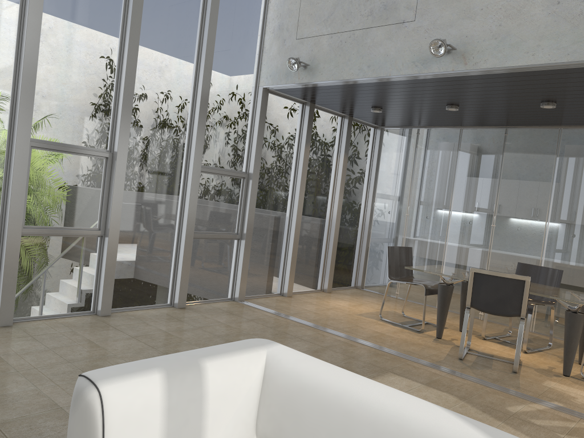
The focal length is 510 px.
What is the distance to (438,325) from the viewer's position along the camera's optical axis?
18.7 ft

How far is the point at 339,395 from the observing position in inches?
75.5

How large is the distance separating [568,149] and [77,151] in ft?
19.0

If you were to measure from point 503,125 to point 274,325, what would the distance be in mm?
4152

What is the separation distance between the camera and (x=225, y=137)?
6024mm

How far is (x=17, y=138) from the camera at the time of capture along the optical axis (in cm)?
423

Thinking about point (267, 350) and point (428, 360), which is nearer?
point (267, 350)

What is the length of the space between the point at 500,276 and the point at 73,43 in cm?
449

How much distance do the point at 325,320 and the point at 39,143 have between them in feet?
11.6

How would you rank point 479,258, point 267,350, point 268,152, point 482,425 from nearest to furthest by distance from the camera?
point 482,425, point 267,350, point 268,152, point 479,258

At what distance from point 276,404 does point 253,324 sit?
3.35m

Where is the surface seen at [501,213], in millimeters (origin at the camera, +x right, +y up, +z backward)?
(2864, 82, -6931)

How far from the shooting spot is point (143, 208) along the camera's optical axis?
5.32 meters

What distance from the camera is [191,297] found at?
5.94 metres

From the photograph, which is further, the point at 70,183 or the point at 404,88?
the point at 404,88

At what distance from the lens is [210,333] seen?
4851 mm

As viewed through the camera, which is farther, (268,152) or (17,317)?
(268,152)

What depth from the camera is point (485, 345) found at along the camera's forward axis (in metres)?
5.64

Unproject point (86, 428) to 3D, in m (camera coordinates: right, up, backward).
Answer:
(-0.68, -0.69, -1.67)

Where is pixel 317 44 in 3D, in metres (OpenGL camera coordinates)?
(0.28, 1.96, -5.68)

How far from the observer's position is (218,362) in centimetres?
205

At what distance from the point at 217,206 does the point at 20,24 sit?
2.71 metres

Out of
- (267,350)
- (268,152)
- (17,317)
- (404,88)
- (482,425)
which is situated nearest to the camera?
(482,425)
